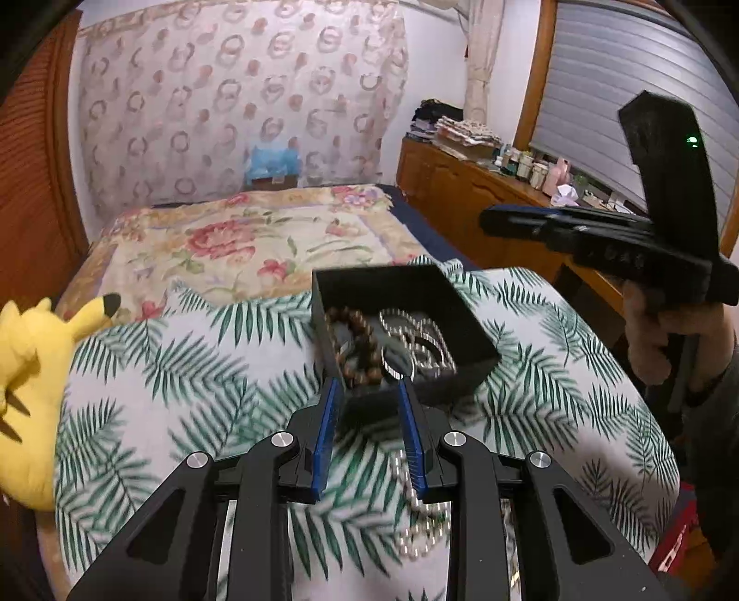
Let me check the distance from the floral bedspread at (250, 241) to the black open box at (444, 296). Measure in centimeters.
~83.5 cm
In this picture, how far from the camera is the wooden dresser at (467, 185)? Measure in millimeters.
~1494 mm
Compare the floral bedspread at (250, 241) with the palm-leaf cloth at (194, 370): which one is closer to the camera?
the palm-leaf cloth
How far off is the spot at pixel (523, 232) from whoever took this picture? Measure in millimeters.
~144 mm
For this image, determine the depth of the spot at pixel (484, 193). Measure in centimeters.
~139.5 cm
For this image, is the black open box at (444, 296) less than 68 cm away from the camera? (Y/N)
Y
